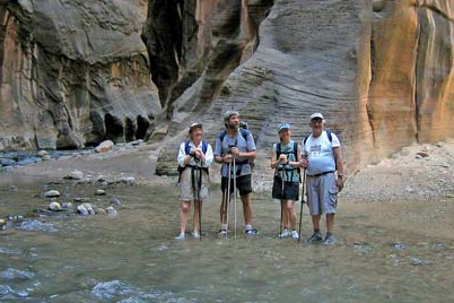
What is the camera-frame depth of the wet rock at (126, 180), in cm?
1283.6
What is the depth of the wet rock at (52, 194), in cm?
1055.5
